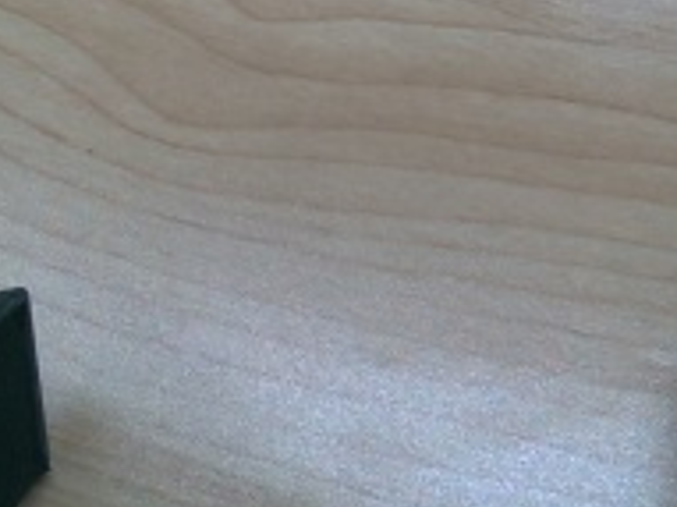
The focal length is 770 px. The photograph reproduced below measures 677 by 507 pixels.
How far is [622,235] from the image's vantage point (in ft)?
0.374

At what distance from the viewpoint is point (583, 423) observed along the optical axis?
101 millimetres

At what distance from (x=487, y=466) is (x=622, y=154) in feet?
0.179

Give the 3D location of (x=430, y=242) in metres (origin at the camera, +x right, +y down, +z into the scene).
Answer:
(0.013, -0.002, 0.113)

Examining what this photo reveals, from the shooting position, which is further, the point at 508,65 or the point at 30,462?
the point at 508,65

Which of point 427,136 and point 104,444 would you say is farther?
point 427,136

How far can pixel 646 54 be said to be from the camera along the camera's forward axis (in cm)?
13.0

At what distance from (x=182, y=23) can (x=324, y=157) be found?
0.122ft

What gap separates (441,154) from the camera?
12.1 centimetres

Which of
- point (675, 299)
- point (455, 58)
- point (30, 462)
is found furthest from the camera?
point (455, 58)

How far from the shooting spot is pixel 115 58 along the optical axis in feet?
0.425

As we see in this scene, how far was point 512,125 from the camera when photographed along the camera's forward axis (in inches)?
4.86

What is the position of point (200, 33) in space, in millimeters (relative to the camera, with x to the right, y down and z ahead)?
(-24, -37, 132)

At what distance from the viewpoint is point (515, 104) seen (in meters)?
0.125

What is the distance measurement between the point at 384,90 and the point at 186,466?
0.067m

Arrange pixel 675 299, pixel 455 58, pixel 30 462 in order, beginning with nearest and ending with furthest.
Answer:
1. pixel 30 462
2. pixel 675 299
3. pixel 455 58

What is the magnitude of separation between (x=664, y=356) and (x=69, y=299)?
0.083 metres

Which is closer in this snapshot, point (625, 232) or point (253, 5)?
point (625, 232)

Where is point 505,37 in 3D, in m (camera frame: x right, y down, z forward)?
(0.028, -0.037, 0.132)

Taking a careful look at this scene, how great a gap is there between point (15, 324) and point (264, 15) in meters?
0.077

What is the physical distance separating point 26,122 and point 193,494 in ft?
0.217

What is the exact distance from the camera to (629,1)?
136 millimetres

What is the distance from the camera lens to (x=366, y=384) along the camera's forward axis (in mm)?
103
